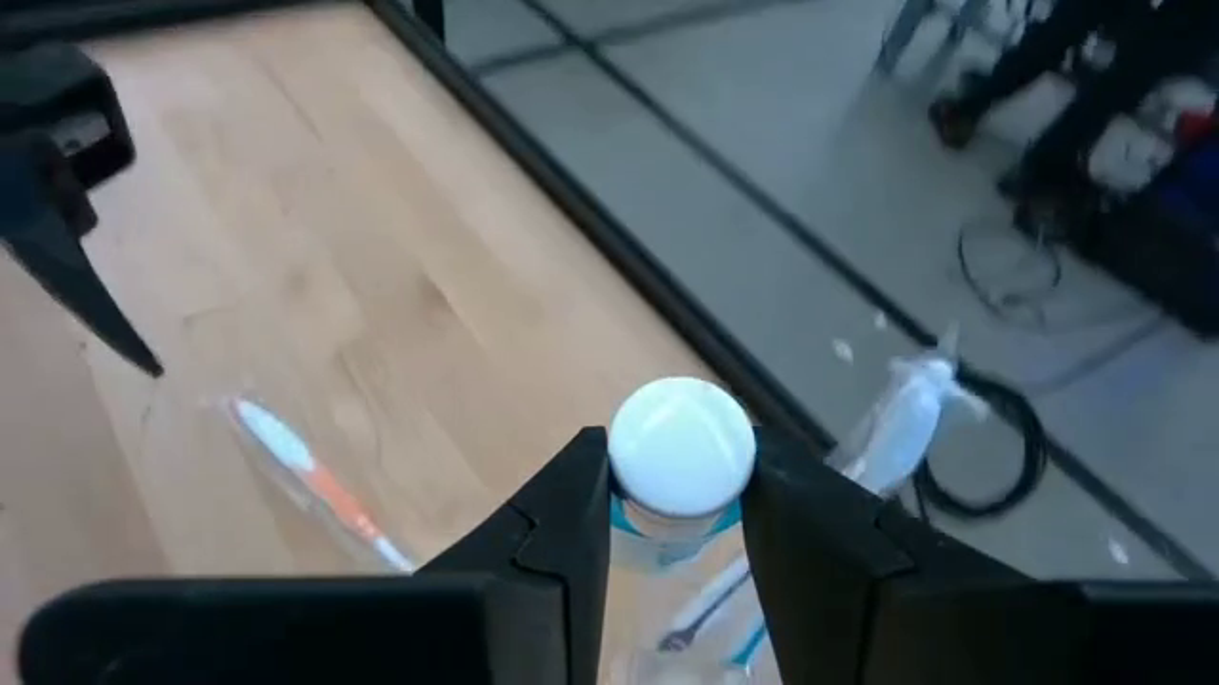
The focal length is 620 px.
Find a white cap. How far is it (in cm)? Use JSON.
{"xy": [682, 448], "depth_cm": 9.3}
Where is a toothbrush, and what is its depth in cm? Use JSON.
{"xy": [269, 429], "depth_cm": 33.0}
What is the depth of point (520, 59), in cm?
210.0
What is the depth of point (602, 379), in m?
0.381
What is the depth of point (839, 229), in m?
1.837
